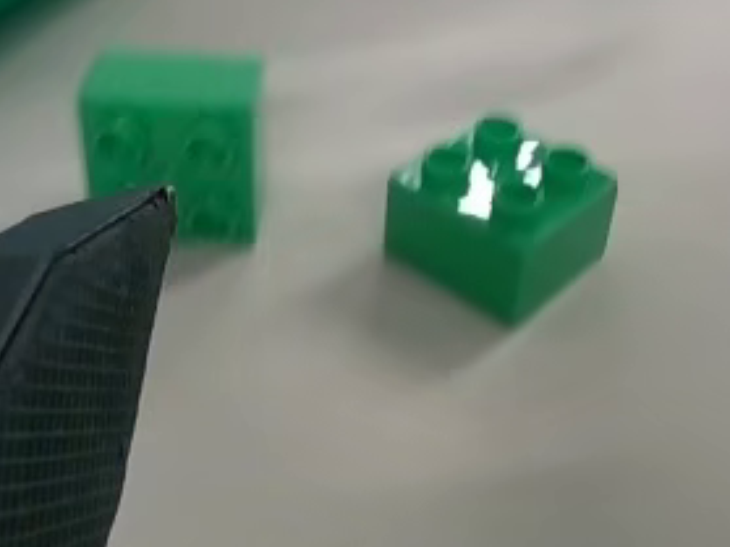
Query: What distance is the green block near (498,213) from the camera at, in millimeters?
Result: Somewhere near 183 millimeters.
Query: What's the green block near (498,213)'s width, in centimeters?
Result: That'd be about 4.0 centimeters.
